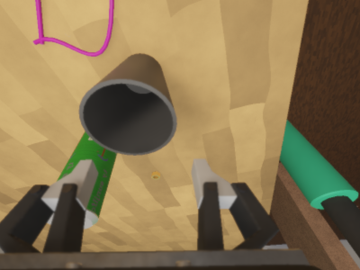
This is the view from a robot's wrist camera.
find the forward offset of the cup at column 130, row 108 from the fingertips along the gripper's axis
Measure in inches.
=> 3.8 in
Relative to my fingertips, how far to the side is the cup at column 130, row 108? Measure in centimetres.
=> Left: 2.4 cm
